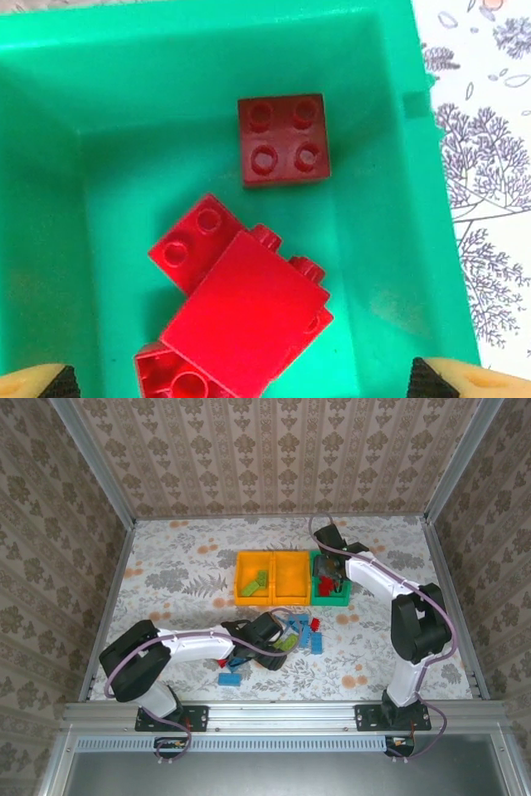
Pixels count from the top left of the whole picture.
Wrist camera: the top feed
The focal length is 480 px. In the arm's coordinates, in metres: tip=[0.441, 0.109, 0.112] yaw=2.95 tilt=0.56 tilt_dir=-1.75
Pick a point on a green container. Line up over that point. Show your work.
Green container: pixel (30, 205)
Where the gripper would land: (243, 348)
Gap right in the picture ≈ -0.062 m
Gap up in the picture ≈ 0.042 m
Picture right, in the arm's axes = (cos(yaw), sin(yaw)) = (cos(2.95), sin(2.95)) = (-0.982, 0.190)
Picture up, in the arm's axes = (-sin(yaw), cos(yaw)) = (-0.190, -0.982)
Move = gap right × picture right + gap up × picture up = -0.062 × (-0.982, 0.190) + 0.042 × (-0.190, -0.982) = (0.053, -0.053) m
New position = tip + move = (0.441, 0.109) + (0.053, -0.053) = (0.494, 0.056) m
Length of the move = √(0.053² + (-0.053)²) = 0.075 m
Already lined up (within 0.02 m)? 0.075 ≥ 0.02, so no
